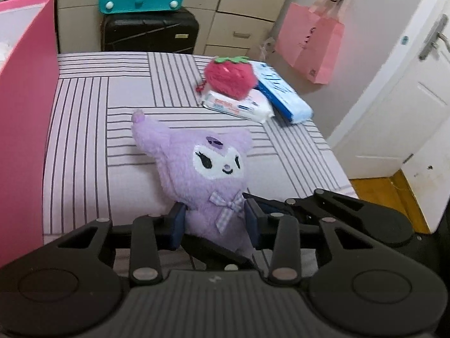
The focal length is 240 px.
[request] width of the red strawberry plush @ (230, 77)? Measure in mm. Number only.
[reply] 61
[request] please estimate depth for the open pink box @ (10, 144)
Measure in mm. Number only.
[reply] 99
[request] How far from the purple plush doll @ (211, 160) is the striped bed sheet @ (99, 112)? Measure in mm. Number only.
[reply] 142
